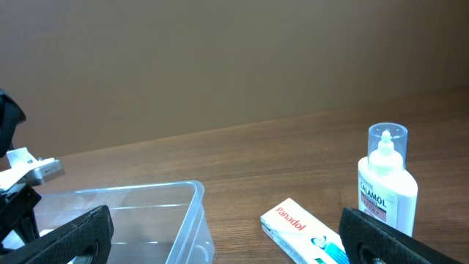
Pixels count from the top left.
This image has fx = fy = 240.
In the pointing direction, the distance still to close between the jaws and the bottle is ten centimetres.
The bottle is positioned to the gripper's right.
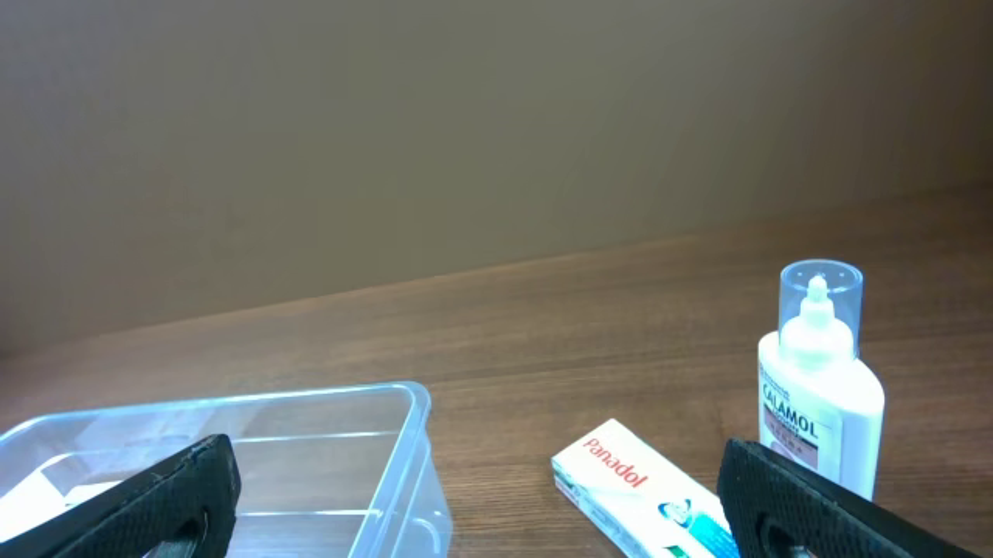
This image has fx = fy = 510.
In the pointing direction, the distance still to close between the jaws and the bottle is ten centimetres.
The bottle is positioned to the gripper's right.
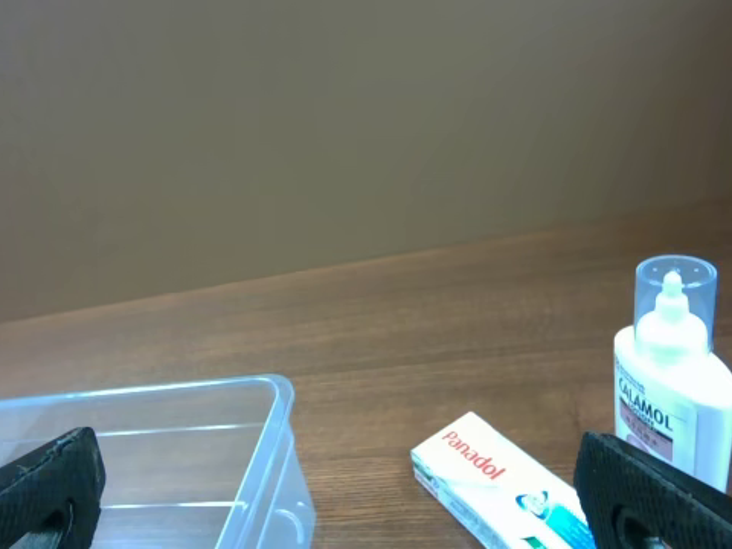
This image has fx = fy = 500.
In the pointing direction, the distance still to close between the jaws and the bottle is ten centimetres.
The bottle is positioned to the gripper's right.
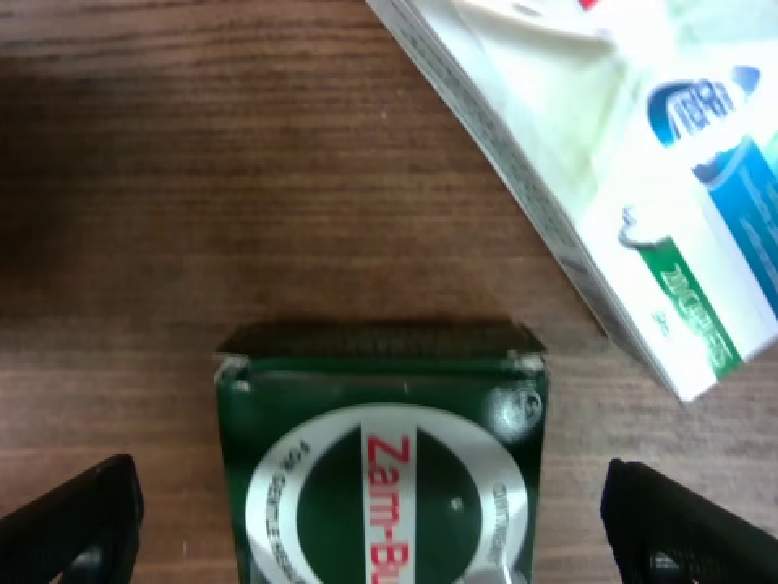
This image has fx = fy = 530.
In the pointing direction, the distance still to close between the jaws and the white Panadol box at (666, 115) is one centimetre.
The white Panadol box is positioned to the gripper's right.
